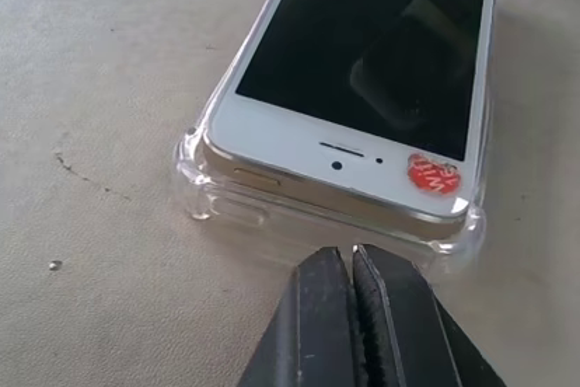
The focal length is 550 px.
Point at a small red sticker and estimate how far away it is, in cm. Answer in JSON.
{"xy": [440, 178], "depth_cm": 11.2}
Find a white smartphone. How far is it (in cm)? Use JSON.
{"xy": [331, 56], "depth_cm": 13.0}
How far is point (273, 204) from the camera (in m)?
0.11
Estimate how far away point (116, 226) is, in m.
0.11
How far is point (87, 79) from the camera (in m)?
0.13
